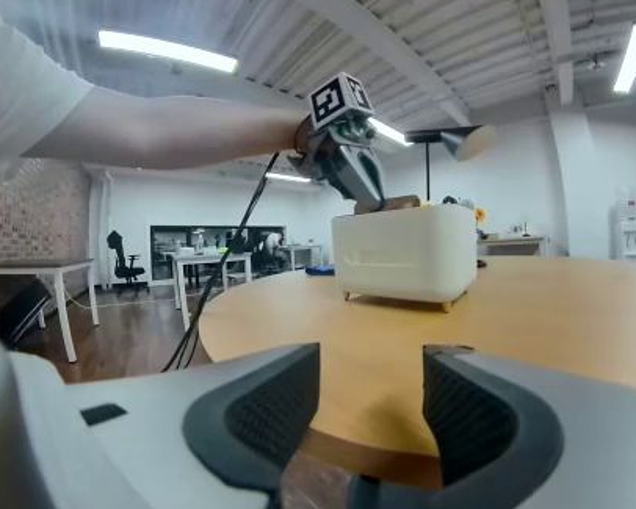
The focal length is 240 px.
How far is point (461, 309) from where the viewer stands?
0.259 meters

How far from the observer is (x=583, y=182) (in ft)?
6.085

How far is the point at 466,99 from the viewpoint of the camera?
106.76 inches

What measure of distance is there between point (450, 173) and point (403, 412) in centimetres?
418.3

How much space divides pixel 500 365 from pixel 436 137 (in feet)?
2.505

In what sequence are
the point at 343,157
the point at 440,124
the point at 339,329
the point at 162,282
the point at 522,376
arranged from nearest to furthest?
the point at 522,376 < the point at 339,329 < the point at 343,157 < the point at 440,124 < the point at 162,282

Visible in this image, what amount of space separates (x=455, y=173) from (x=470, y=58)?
6.050 feet

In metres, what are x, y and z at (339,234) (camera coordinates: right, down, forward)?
(0.031, -0.030, 0.354)

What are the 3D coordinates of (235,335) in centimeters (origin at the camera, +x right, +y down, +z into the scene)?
(-8.8, 8.6, 24.9)

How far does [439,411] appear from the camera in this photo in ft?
0.246

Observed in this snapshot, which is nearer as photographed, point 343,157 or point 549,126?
point 343,157

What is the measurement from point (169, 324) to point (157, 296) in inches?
67.66

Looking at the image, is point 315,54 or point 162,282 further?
point 162,282

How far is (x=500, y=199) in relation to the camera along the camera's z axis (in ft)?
9.389

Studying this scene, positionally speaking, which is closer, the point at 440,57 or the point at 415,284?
the point at 415,284

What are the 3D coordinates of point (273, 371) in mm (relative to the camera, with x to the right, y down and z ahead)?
(-16, 40, 80)

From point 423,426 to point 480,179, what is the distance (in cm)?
406.4

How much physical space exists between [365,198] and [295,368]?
0.862 feet

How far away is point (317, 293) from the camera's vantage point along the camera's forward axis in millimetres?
438

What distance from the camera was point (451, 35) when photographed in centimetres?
161.8

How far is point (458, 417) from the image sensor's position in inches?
2.47

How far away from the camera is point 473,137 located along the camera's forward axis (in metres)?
0.518

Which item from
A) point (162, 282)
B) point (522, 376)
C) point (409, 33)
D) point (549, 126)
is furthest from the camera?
point (162, 282)
